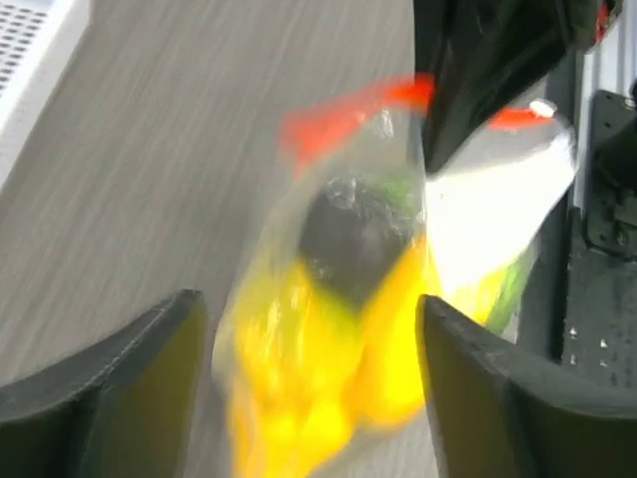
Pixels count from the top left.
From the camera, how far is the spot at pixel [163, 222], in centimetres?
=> 45.2 cm
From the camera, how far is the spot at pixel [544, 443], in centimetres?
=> 7.1 cm
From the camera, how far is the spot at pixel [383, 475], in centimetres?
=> 39.4 cm
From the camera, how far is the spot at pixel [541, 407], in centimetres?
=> 7.2 cm
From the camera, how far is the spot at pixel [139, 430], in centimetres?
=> 9.9 cm
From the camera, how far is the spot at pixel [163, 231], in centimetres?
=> 44.8 cm
